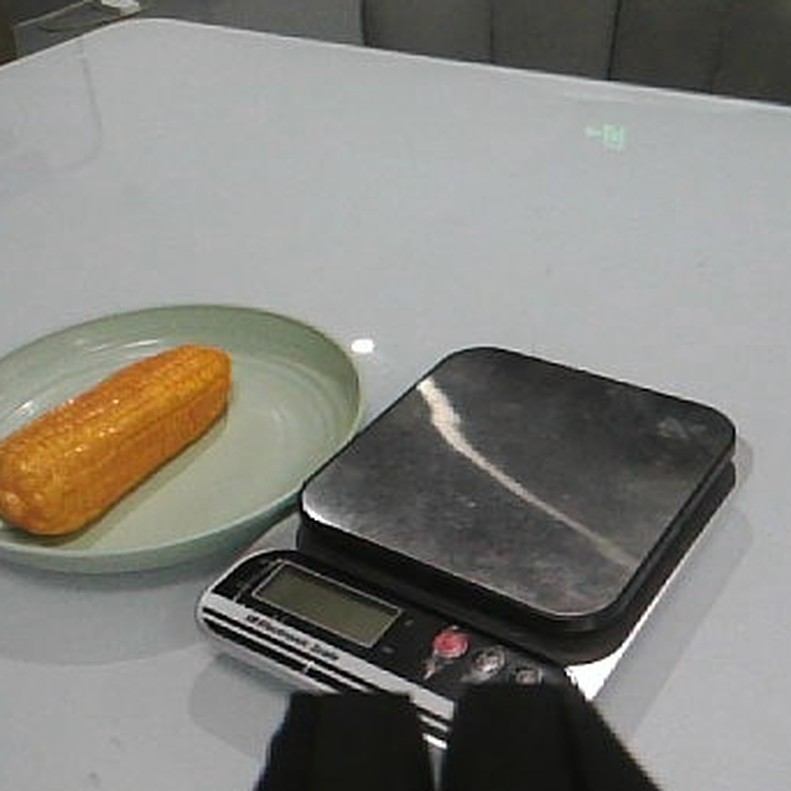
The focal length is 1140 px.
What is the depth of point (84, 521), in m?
0.475
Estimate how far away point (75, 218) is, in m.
0.763
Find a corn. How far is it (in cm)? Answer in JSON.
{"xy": [58, 470], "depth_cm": 45.7}
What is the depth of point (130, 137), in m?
0.877
